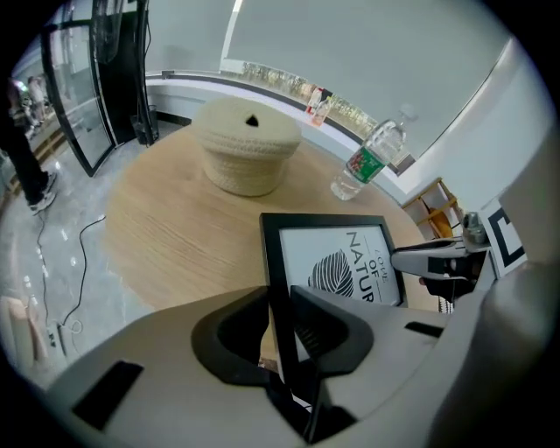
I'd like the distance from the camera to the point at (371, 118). I'd say 78.1 centimetres.
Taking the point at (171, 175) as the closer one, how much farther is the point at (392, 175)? The point at (392, 175) sits 81.4 centimetres further back.
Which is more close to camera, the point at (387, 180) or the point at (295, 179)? The point at (295, 179) is closer.
